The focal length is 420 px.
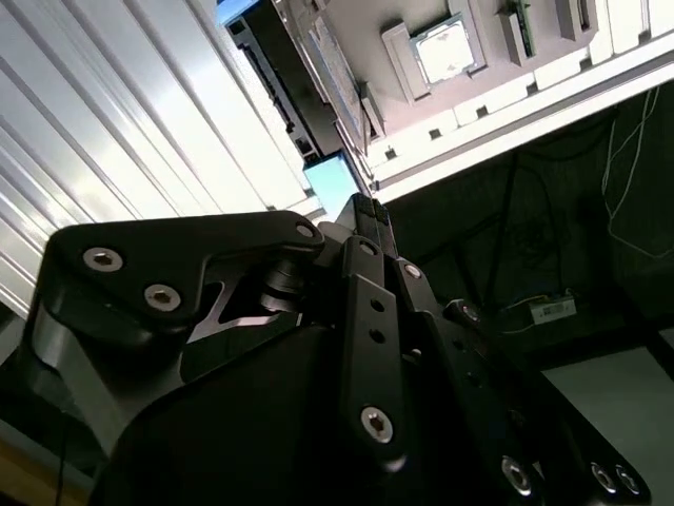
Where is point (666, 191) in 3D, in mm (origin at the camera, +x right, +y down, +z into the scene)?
(1031, -186, 1284)

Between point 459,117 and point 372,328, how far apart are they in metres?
0.295

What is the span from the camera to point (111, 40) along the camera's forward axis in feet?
1.016

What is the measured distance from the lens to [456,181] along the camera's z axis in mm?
1261

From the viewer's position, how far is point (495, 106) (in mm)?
331

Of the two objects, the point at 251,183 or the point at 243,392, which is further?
the point at 251,183

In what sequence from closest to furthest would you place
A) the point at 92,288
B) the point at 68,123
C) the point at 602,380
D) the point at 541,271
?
1. the point at 92,288
2. the point at 68,123
3. the point at 541,271
4. the point at 602,380

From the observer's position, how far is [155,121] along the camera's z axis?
0.344m

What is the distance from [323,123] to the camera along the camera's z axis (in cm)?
18.6

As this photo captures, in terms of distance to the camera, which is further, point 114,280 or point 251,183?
point 251,183

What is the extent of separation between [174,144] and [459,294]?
4.264 feet

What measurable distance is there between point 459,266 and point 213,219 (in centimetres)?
127.3

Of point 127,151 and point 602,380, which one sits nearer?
point 127,151

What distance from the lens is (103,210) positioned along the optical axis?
39.3 cm

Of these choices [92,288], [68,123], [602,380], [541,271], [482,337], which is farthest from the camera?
[602,380]

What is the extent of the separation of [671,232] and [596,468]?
1.667 metres

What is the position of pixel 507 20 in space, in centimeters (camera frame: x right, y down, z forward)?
(11.4, -15.3, 27.3)

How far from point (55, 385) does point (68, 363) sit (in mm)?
13

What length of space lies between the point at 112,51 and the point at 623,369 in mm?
1862

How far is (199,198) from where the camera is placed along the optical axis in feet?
1.263

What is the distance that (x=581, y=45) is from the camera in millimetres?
294

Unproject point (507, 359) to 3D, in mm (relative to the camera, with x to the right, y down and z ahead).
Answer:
(43, 28, 105)

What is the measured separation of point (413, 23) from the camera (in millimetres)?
292
